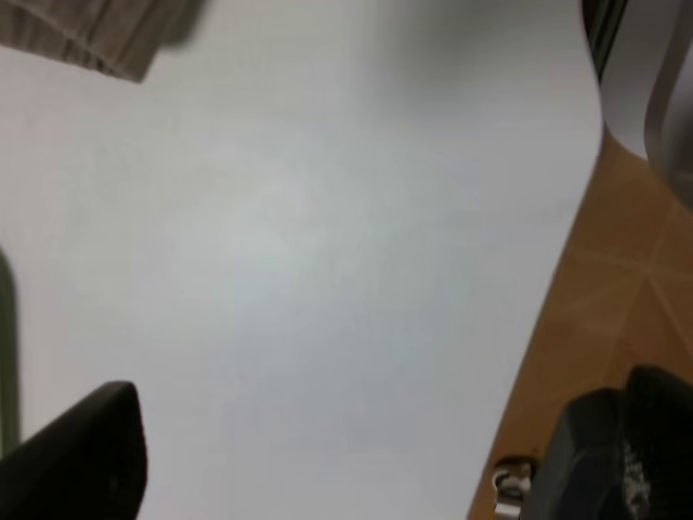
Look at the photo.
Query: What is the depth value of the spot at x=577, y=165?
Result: 22.4 centimeters
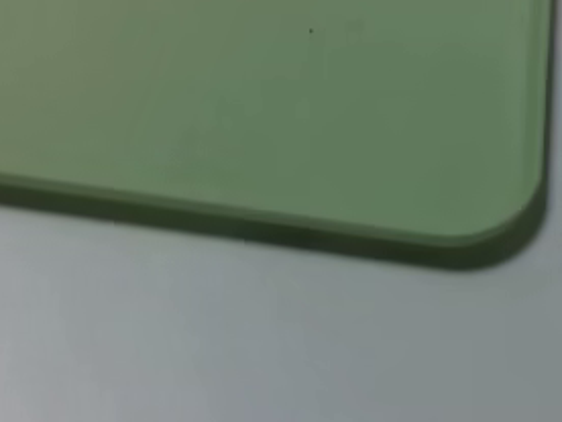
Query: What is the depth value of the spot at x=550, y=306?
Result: 39.8 centimeters
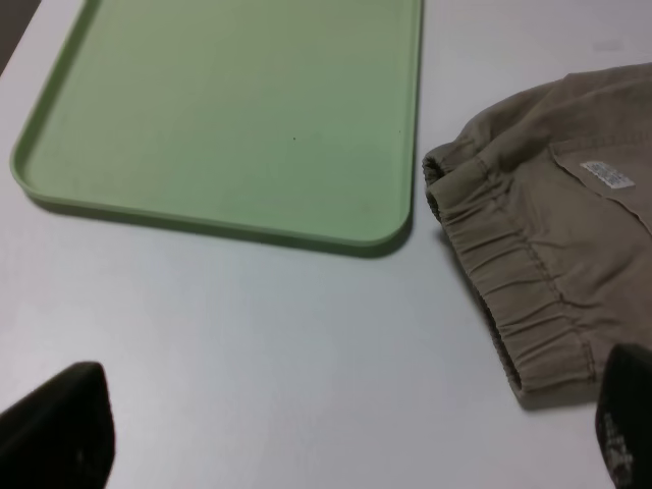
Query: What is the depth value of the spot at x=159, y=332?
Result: 37.4 centimeters
